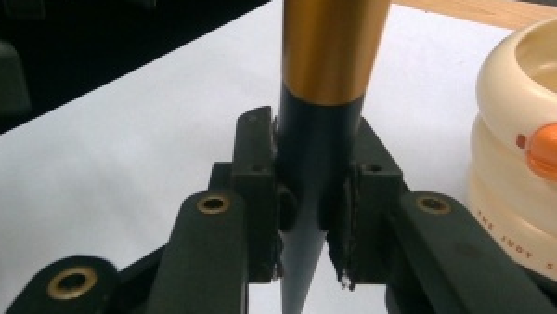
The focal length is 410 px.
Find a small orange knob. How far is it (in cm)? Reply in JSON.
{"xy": [554, 149], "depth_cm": 14.3}
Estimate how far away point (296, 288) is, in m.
0.106
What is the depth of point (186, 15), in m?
1.036
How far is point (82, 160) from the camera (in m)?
0.355
